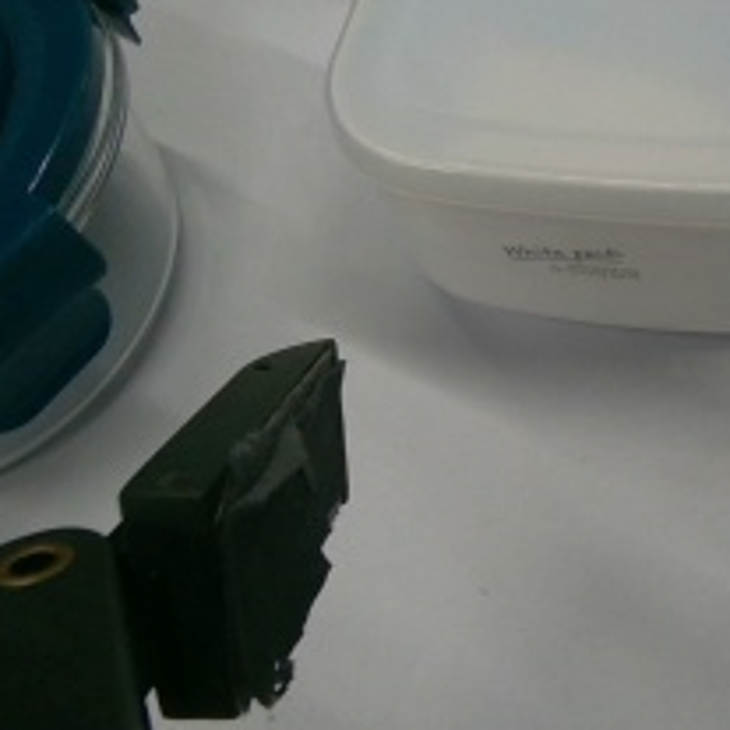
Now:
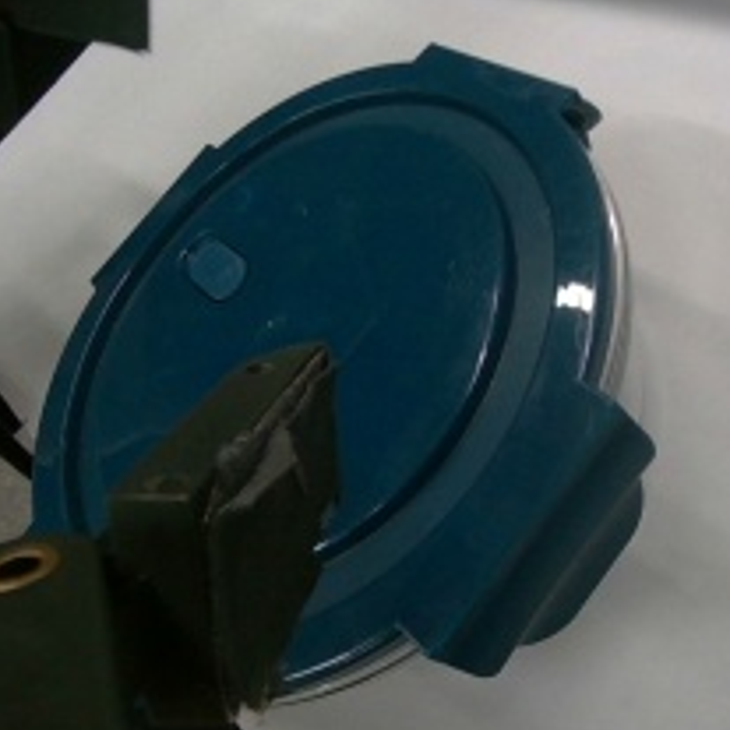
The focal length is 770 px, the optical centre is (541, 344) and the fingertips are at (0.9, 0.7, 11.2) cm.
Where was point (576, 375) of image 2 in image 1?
[27, 187]
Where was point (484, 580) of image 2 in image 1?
out of view
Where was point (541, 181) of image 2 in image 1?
[46, 38]
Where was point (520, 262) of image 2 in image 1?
[11, 106]
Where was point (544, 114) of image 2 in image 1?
out of view
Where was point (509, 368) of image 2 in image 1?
out of view
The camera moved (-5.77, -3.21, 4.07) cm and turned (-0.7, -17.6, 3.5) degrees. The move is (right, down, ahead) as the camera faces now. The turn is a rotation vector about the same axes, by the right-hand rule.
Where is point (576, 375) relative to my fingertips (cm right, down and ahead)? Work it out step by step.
Same point in image 1: (27, 187)
Lens distortion: small
With the camera's turn undone = (27, 187) rotated by (0.7, 17.6, -3.5) degrees = (310, 220)
Disparity in x = 310 − 576 = -266 px
Pixels from centre = 310 − 541 = -231 px
Depth = (focal length × move right − pixels from centre × move ahead) ÷ disparity = (770 × (-5.77) − (-231) × 4.07) ÷ (-266) = (-4442.9 − (-940.17)) ÷ (-266) = -3502.73 ÷ (-266) = 13.2 cm
Right of the camera = (x − centre x) × depth ÷ focal length = (576 − 541) × 13.2 ÷ 770 = 0.6 cm
Down from the camera = (y − centre y) × depth ÷ focal length = (375 − 344) × 13.2 ÷ 770 = 0.5 cm
Offset = (right, down, depth) − fingertips = (0.6, 0.5, 13.2) − (0.9, 0.7, 11.2) = (-0.3, -0.2, 2.0) cm
Would closing now pinch that exact spot? no
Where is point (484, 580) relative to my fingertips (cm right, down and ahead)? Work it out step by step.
Same point in image 1: out of view, so can't triangulate
Depth by eye ≈ 12.1 cm
Right of the camera = (x − centre x) × depth ÷ focal length = (484 − 541) × 12.1 ÷ 770 = -0.9 cm
Down from the camera = (y − centre y) × depth ÷ focal length = (580 − 344) × 12.1 ÷ 770 = 3.7 cm
Offset = (right, down, depth) − fingertips = (-0.9, 3.7, 12.1) − (0.9, 0.7, 11.2) = (-1.8, 3.0, 0.9) cm
Would closing now pinch that exact spot? no
